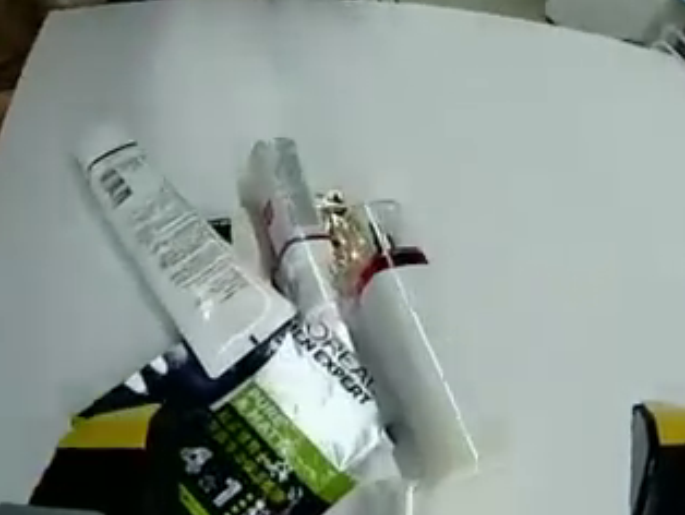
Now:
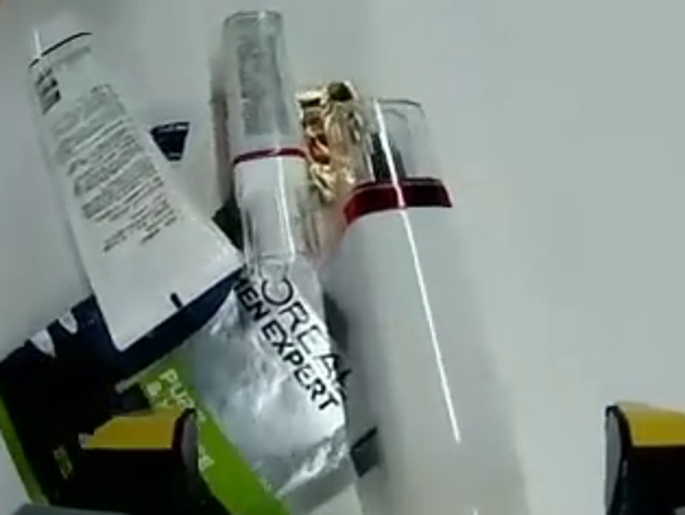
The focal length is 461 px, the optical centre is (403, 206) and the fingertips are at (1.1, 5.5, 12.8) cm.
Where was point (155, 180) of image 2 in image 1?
[226, 257]
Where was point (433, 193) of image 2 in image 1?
[415, 257]
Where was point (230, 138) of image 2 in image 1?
[274, 227]
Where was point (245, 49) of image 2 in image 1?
[276, 165]
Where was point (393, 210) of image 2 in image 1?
[387, 270]
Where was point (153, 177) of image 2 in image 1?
[224, 256]
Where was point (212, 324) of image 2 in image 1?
[278, 355]
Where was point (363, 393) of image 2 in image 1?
[386, 391]
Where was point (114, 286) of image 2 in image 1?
[205, 334]
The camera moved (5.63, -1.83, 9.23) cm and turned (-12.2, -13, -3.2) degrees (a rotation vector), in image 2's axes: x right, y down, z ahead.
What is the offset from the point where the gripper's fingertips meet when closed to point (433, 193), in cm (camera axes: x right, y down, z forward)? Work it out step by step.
Same point in image 1: (415, 257)
Lens distortion: small
Without the rotation = (415, 257) rotated by (12.2, 13, 3.2) degrees = (522, 162)
Disparity in x = 522 - 433 = 89 px
Pixels from centre = 522 - 403 = 119 px
Depth = (focal length * move right - pixels from centre * move ahead) / disparity = (461 * 5.63 - 119 * 9.23) / 89 = (2595.43 - 1098.37) / 89 = 1497.06 / 89 = 16.8 cm
Right of the camera = (x - centre x) * depth / focal length = (433 - 403) * 16.8 / 461 = 1.1 cm
Down from the camera = (y - centre y) * depth / focal length = (193 - 206) * 16.8 / 461 = -0.5 cm
From the fingertips = (right, down, depth) - fingertips = (1.1, -0.5, 16.8) - (1.1, 5.5, 12.8) = (0.0, -6.0, 4.0) cm
If I closed now, would that point be between the fingertips? no
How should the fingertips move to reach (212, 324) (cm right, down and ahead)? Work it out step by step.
Same point in image 1: (278, 355)
Lens distortion: large, but it mostly cancels out here
Without the rotation = (278, 355) rotated by (12.2, 13, 3.2) degrees = (384, 245)
Disparity in x = 384 - 212 = 172 px
Pixels from centre = 384 - 403 = -19 px
Depth = (focal length * move right - pixels from centre * move ahead) / disparity = (461 * 5.63 - (-19) * 9.23) / 172 = (2595.43 - (-175.37)) / 172 = 2770.8 / 172 = 16.1 cm
Right of the camera ≈ -7.3 cm
Down from the camera ≈ 4.5 cm
From the fingertips = (right, down, depth) - fingertips = (-7.3, 4.5, 16.1) - (1.1, 5.5, 12.8) = (-8.4, -1.0, 3.3) cm
If I closed now, would that point be between the fingertips? no
